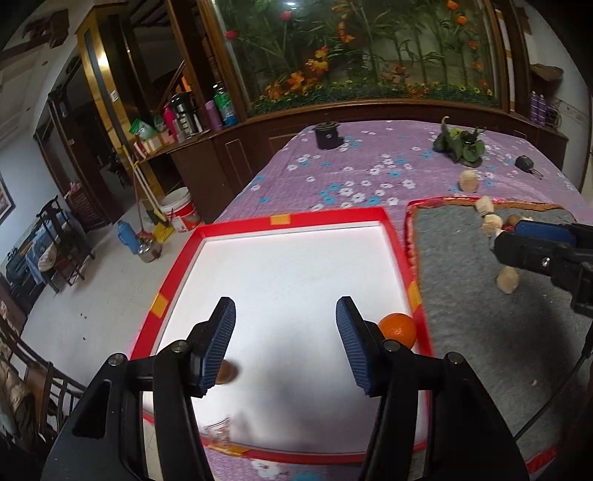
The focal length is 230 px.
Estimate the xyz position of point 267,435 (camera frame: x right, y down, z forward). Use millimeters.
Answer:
(-13, 145, 125)

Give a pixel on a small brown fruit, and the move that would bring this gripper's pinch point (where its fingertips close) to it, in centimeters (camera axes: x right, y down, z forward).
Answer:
(227,372), offset (-5.0, 7.9, 4.2)

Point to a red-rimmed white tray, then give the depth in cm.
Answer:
[374,217], 27.2 cm

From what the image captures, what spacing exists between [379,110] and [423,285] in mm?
1273

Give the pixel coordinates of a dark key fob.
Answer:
(524, 163)

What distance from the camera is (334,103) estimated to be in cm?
115.2

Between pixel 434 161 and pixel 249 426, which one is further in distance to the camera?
pixel 434 161

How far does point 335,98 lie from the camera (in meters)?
1.18

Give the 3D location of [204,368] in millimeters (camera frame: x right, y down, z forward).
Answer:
(-28, 44, 68)

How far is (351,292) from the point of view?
0.696ft

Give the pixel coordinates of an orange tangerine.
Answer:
[398, 329]

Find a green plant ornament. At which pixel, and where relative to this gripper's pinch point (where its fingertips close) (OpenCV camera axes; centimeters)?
(461, 143), offset (38.2, -24.9, 21.6)

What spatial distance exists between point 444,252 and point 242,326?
0.23 metres

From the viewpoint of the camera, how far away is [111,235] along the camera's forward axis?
258.3 centimetres

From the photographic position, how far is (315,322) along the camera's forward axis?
19.6 cm

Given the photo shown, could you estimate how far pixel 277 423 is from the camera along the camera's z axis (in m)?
0.13

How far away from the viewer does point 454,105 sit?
88.0 cm

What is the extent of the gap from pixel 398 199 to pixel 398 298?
0.610 feet

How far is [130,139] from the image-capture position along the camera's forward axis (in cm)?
152.8

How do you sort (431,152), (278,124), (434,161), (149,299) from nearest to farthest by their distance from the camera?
1. (434,161)
2. (431,152)
3. (278,124)
4. (149,299)

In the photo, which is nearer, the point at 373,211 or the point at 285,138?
the point at 373,211

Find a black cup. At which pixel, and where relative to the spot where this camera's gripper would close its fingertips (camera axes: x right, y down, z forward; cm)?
[326, 135], offset (10.3, -29.8, 38.4)

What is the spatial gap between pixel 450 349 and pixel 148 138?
83.44 inches
